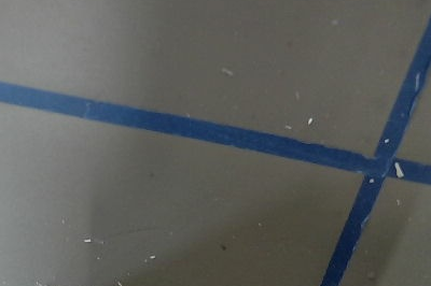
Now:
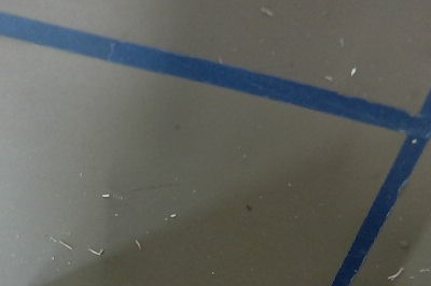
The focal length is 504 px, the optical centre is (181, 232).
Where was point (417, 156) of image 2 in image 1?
[376, 194]
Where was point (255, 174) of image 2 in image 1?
[227, 216]
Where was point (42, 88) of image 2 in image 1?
[24, 144]
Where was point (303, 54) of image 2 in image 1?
[263, 106]
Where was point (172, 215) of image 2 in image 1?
[152, 257]
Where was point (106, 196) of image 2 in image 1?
[87, 241]
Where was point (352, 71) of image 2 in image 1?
[309, 121]
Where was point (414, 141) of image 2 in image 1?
[371, 180]
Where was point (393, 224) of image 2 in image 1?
[360, 257]
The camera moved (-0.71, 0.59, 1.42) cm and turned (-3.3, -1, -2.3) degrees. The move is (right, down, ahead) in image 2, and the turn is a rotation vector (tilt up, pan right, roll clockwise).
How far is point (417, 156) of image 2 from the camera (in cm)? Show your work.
Match in image 1: (376, 194)
Lens distortion: small
With the camera's turn undone = (376, 194) rotated by (3.3, 1, 2.3) degrees = (389, 172)
Disparity in x = 389 - 417 = -28 px
Pixels from centre = 389 - 181 = 208 px
Depth = (focal length * move right - pixels from centre * move ahead) / disparity = (504 * (-0.71) - 208 * 1.42) / (-28) = (-357.84 - 295.36) / (-28) = -653.2 / (-28) = 23.3 cm
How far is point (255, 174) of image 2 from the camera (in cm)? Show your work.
Match in image 1: (227, 216)
Lens distortion: small
With the camera's turn undone = (227, 216) rotated by (3.3, 1, 2.3) degrees = (237, 189)
Disparity in x = 237 - 255 = -18 px
Pixels from centre = 237 - 181 = 56 px
Depth = (focal length * move right - pixels from centre * move ahead) / disparity = (504 * (-0.71) - 56 * 1.42) / (-18) = (-357.84 - 79.52) / (-18) = -437.36 / (-18) = 24.3 cm
